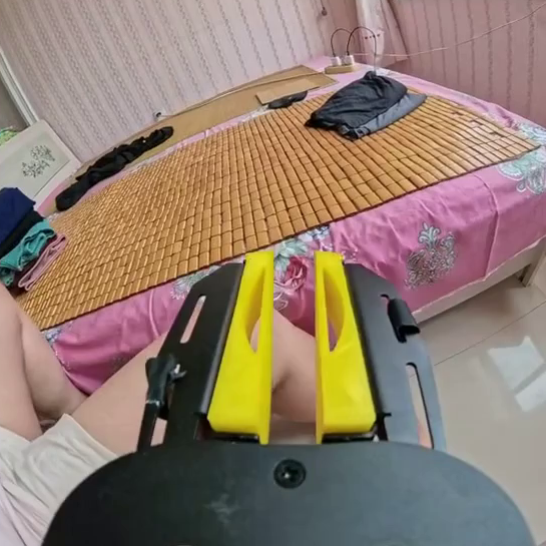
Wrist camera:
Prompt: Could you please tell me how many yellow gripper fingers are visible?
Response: Two fingers

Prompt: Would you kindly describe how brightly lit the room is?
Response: The room is brightly lit, with light reflecting off the shiny floor.

Prompt: Depth order question: does the bamboo mat seen at [258, 182] come after the surface at [158, 135] going away from the camera?
Response: No

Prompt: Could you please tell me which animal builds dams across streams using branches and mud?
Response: Beavers build dams across streams using branches and mud.

Prompt: What depth would a depth sensor at the camera report for the pink sheet seen at [501, 193]? In cm, please. Round it. Don't use digits.
Response: Forty centimetres

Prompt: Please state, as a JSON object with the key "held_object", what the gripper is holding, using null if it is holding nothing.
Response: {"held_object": null}

